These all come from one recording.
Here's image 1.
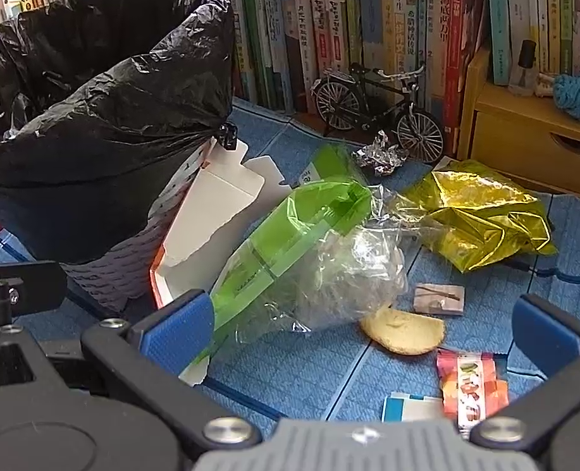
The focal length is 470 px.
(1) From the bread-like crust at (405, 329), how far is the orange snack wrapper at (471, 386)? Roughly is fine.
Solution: 79mm
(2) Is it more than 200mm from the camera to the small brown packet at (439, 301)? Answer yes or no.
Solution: Yes
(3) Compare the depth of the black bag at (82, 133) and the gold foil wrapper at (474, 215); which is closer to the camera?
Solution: The black bag
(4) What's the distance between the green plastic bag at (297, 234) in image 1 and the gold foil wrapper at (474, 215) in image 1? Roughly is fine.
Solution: 201mm
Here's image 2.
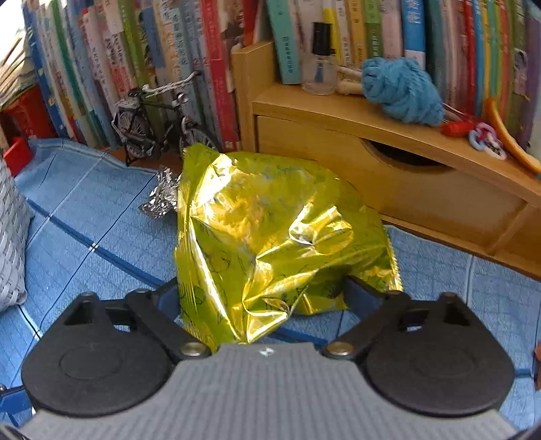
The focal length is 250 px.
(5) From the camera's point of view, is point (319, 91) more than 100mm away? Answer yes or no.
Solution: Yes
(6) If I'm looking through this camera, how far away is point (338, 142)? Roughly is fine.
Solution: 174mm
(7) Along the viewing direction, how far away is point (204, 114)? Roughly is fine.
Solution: 213mm
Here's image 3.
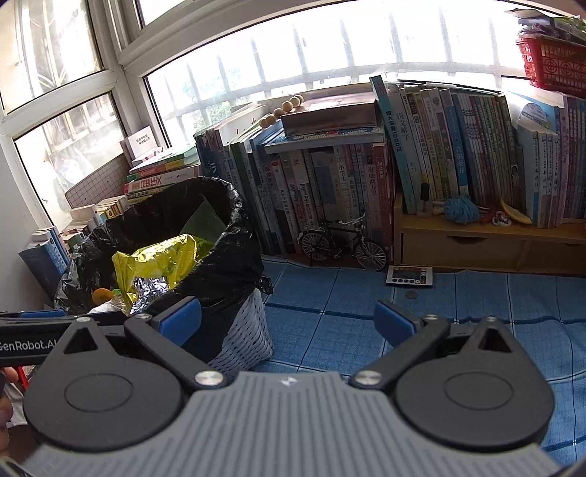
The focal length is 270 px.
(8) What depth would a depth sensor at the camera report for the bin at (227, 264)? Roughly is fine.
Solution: 235mm
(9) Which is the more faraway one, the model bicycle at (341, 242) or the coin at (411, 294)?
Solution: The model bicycle
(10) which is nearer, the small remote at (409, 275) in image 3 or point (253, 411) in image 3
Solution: Point (253, 411) in image 3
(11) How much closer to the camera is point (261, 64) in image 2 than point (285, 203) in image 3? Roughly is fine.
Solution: 355mm
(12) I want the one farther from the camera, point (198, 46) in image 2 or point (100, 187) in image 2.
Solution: Point (100, 187) in image 2
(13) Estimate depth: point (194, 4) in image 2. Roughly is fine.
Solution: 149mm
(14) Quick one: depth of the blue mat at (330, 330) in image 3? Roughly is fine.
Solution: 407mm
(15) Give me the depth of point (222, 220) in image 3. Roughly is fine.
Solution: 365mm
